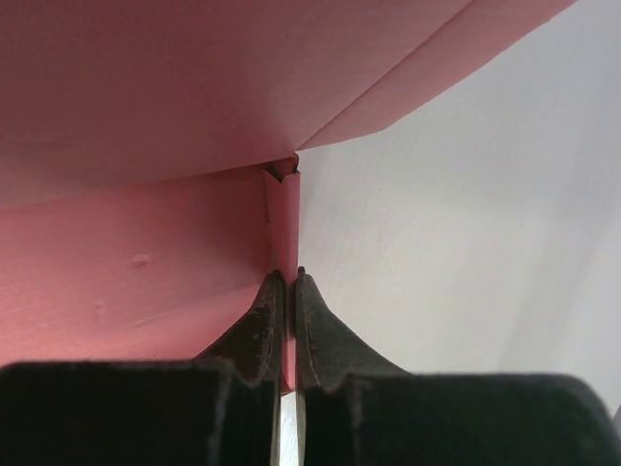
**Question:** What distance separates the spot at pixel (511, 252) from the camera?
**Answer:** Around 244 mm.

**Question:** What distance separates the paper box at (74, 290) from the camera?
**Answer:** Around 123 mm.

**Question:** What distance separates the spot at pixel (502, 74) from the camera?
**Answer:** Around 185 mm.

